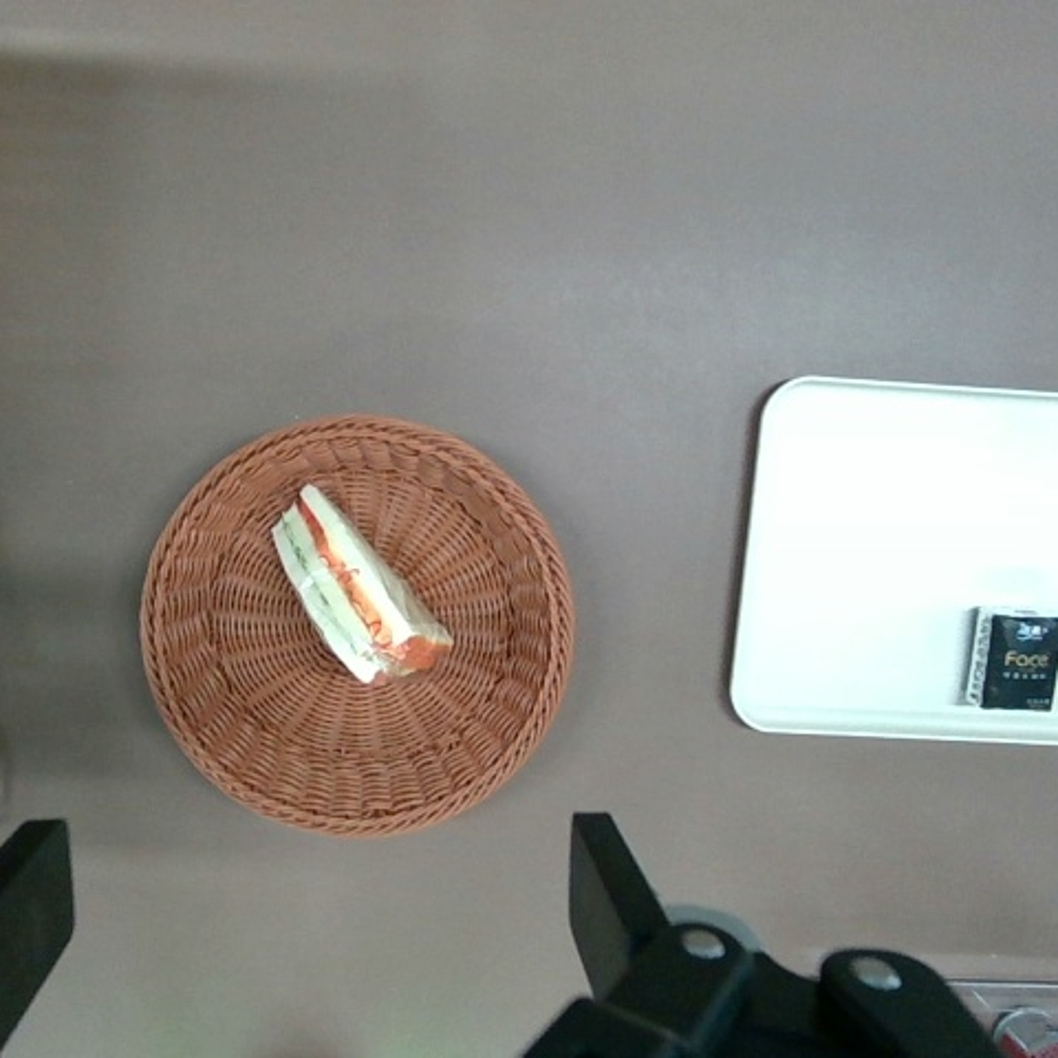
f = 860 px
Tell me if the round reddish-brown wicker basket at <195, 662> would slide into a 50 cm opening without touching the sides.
Yes

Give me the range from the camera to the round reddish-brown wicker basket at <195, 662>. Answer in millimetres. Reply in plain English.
The distance between the lens and the round reddish-brown wicker basket at <195, 662> is 605 mm.

